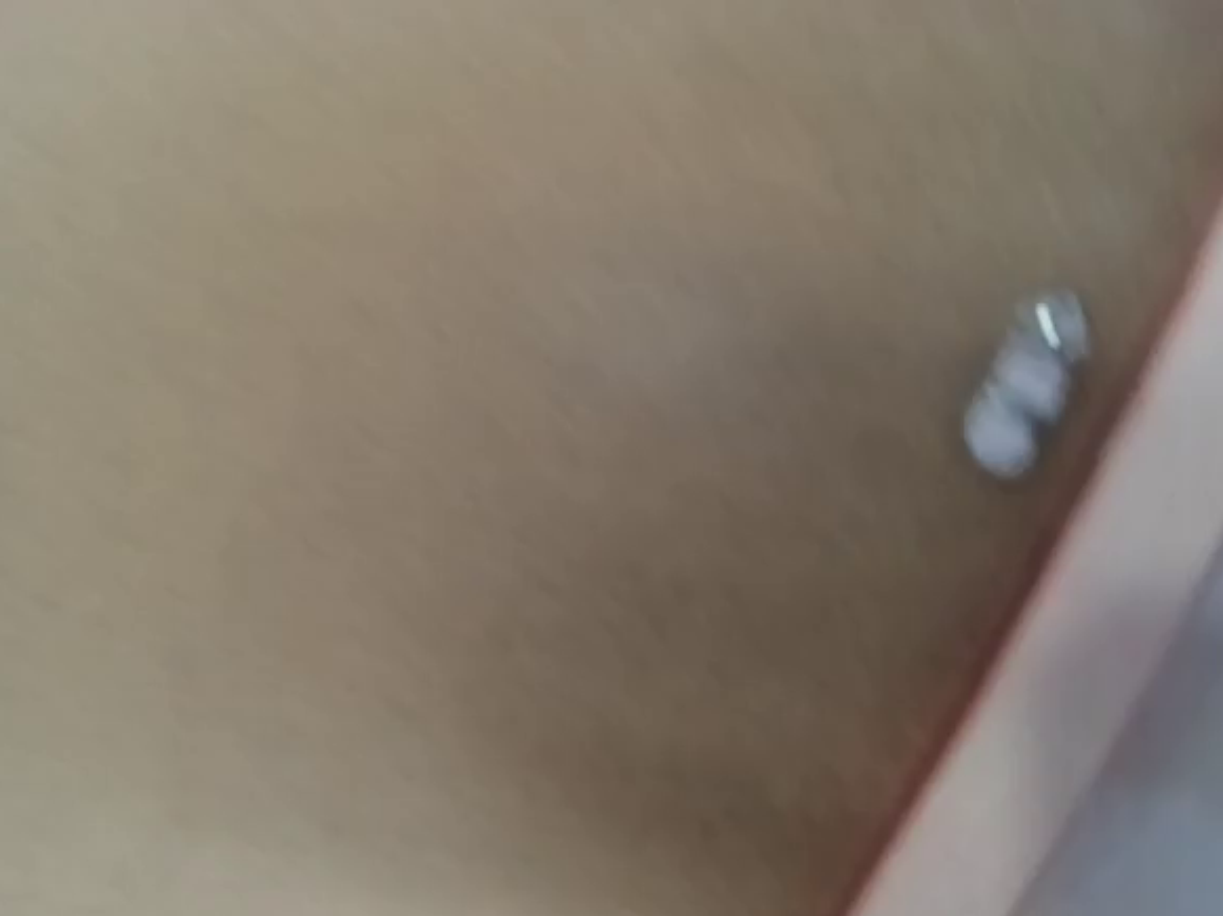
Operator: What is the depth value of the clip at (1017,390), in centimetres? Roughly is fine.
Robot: 12 centimetres
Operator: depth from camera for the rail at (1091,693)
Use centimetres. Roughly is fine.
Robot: 12 centimetres
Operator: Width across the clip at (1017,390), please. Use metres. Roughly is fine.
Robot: 0.01 metres
